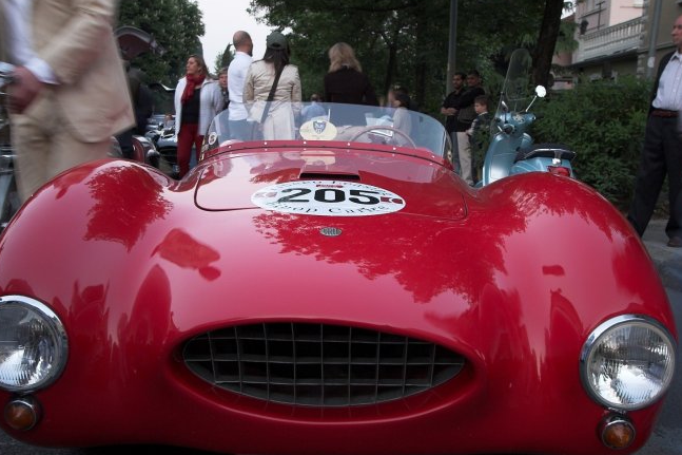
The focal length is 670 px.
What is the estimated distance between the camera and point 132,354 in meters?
1.58

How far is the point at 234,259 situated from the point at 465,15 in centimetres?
1392

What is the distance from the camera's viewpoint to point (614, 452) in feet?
5.31

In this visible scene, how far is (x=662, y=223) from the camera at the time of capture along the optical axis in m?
6.21

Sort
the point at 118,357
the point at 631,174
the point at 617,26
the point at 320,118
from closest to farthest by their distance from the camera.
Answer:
the point at 118,357, the point at 320,118, the point at 631,174, the point at 617,26

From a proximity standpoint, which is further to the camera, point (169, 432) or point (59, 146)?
point (59, 146)

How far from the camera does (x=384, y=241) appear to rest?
186 cm

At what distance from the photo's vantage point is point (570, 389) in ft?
5.21

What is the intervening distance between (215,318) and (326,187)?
0.85 meters

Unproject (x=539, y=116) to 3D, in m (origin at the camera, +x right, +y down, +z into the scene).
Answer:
(2.09, -1.17, 7.10)

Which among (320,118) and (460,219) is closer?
(460,219)

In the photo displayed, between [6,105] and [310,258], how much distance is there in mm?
1287

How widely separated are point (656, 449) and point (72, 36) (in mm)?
2371

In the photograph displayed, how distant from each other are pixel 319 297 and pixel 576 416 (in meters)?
0.67

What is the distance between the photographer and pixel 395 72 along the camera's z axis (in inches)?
801

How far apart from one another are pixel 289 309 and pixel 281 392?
0.27 meters

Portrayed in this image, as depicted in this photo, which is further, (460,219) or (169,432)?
(460,219)

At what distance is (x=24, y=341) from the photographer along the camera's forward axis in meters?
1.56

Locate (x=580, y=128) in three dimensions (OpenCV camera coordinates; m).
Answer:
(2.35, -0.97, 6.64)

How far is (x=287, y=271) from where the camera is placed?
1.66 m

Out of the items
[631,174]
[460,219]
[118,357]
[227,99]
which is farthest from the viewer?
[227,99]

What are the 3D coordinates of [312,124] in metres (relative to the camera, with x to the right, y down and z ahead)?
(-0.14, -0.51, 3.31)

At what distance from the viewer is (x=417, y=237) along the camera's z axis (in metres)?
1.92
